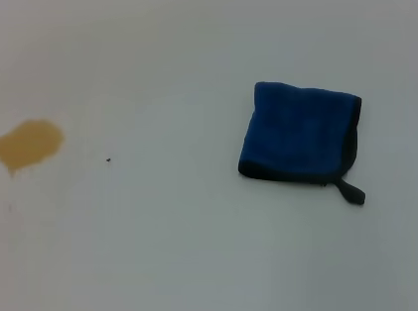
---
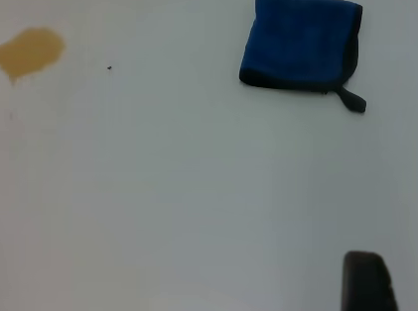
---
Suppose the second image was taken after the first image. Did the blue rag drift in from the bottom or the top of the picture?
the bottom
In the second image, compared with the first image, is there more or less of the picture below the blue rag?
more
